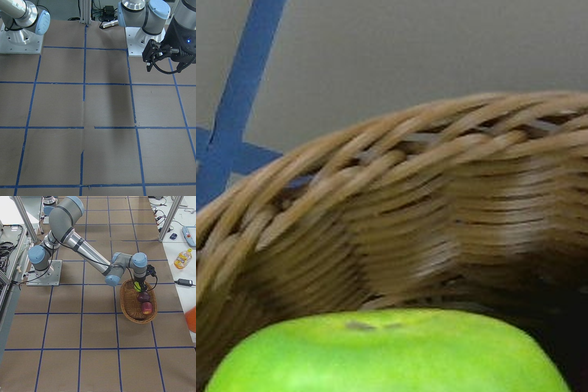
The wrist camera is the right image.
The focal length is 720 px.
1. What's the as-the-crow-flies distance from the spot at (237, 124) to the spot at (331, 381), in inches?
Just about 4.1 inches.
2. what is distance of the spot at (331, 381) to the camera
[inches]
About 5.7 inches from the camera.
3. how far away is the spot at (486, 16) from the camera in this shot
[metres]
Roughly 0.234 metres.
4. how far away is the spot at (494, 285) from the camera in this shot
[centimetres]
The depth is 21.1 centimetres.
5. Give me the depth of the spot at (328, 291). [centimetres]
Roughly 18.9 centimetres from the viewpoint.
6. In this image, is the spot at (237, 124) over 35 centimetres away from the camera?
no
